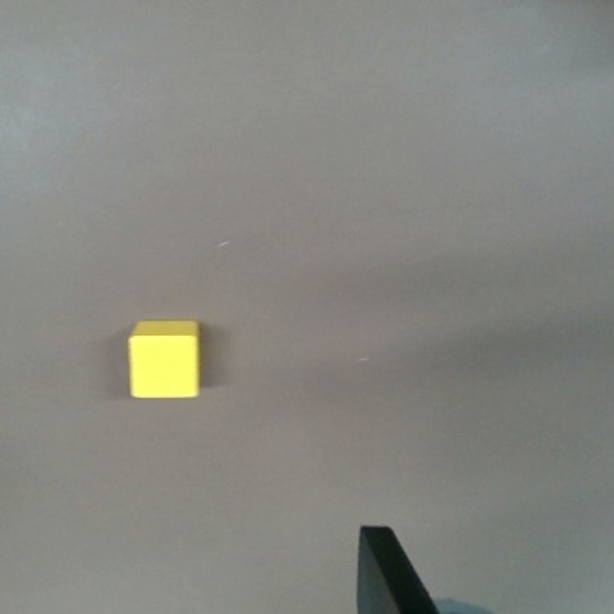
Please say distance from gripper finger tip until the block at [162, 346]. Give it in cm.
It measures 31.2 cm.

